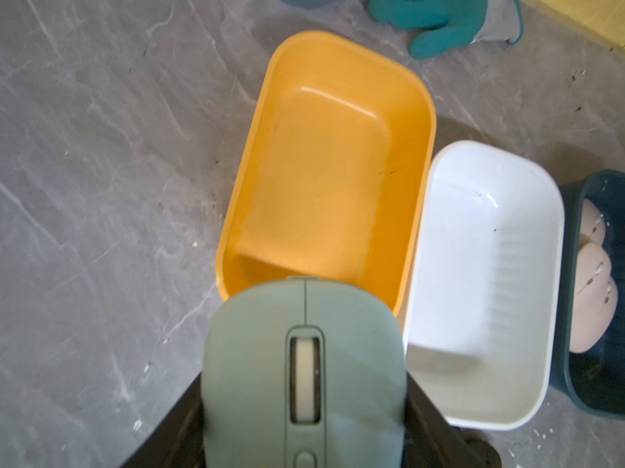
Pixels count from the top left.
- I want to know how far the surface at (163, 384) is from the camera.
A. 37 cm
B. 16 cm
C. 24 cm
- C. 24 cm
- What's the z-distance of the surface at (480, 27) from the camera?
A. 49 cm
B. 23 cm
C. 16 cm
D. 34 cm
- D. 34 cm
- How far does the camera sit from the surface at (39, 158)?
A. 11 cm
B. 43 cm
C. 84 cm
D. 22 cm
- D. 22 cm
